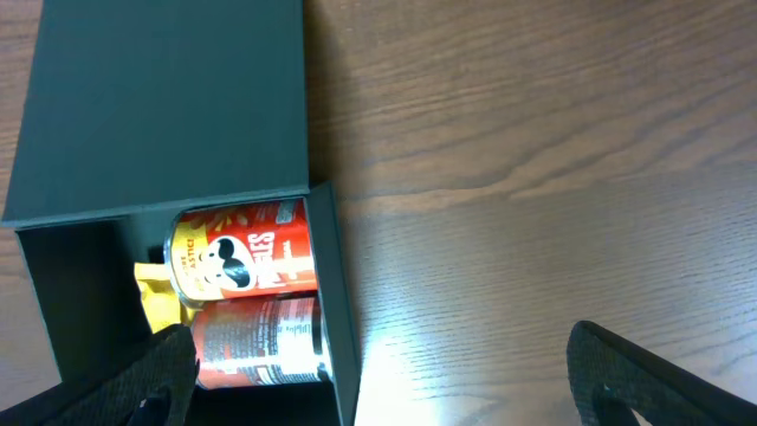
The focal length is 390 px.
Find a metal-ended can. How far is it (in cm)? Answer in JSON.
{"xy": [238, 252], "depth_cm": 25.0}
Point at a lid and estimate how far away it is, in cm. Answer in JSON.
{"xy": [163, 126], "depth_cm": 25.0}
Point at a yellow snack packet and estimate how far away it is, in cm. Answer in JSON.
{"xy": [167, 312], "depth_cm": 30.2}
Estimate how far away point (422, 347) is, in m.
0.332
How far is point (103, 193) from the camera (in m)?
0.241
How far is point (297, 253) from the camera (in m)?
0.249
